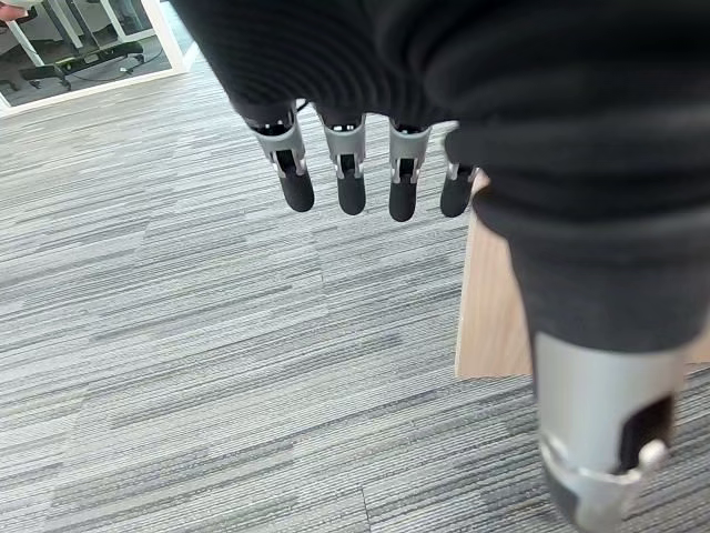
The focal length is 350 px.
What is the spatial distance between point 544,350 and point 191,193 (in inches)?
37.37

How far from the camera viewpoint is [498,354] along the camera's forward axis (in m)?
0.366

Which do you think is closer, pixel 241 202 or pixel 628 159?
pixel 628 159

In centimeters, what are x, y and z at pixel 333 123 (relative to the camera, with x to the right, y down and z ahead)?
(-1.2, -6.5, 13.9)

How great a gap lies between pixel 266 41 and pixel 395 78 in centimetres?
2.6

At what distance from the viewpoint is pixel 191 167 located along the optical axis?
37.07 inches

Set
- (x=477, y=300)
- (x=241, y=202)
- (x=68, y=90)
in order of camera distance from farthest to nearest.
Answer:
(x=68, y=90)
(x=241, y=202)
(x=477, y=300)

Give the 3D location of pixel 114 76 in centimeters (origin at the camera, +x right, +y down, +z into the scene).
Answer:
(-108.3, -92.1, 151.3)

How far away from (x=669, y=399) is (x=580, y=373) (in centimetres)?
1.6

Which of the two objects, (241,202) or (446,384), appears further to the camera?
(241,202)

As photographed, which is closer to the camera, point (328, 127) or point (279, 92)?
point (279, 92)

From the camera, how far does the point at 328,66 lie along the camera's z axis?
0.235ft

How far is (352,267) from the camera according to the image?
0.621m

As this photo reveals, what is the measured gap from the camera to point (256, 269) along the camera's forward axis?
2.128ft

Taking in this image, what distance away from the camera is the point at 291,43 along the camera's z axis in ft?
0.220

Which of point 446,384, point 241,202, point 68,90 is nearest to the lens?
point 446,384

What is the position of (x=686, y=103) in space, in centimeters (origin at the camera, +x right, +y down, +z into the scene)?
(3.9, -2.2, 4.2)

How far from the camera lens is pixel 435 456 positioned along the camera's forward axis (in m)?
0.387

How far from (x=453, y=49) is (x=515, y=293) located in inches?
10.75

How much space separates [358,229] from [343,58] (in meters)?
0.634

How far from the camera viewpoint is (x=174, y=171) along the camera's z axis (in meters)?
0.935

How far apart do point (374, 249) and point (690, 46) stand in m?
0.610

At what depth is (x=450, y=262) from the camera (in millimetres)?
601
